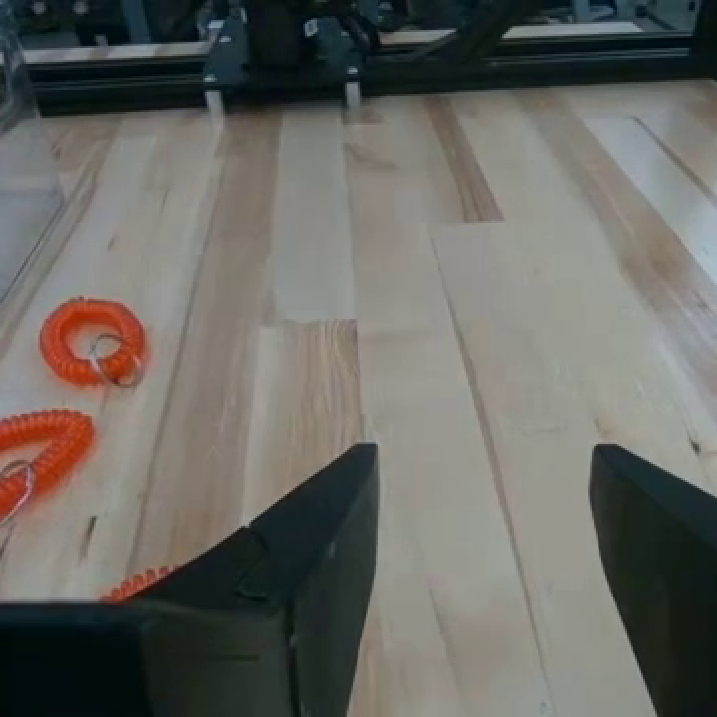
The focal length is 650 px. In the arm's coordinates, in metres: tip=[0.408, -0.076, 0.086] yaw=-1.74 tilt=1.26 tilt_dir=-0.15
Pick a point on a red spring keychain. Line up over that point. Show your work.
Red spring keychain: at (114, 369)
Where the gripper would land: below the image
Gap right in the image: about -0.148 m
Gap up in the image: about 0.135 m
Image right, in the arm's axes = (cos(yaw), sin(yaw)) = (cos(-1.74), sin(-1.74)) = (-0.168, -0.986)
Image up, in the arm's axes = (-sin(yaw), cos(yaw)) = (0.986, -0.168)
Move = gap right * image right + gap up * image up = -0.148 * (-0.168, -0.986) + 0.135 * (0.986, -0.168) = (0.158, 0.123) m
New position = tip + move = (0.408, -0.076) + (0.158, 0.123) = (0.566, 0.047) m
Distance to move = sqrt(0.158^2 + 0.123^2) = 0.200 m
Lined up before the move (within 0.02 m)? 0.200 >= 0.02, so no
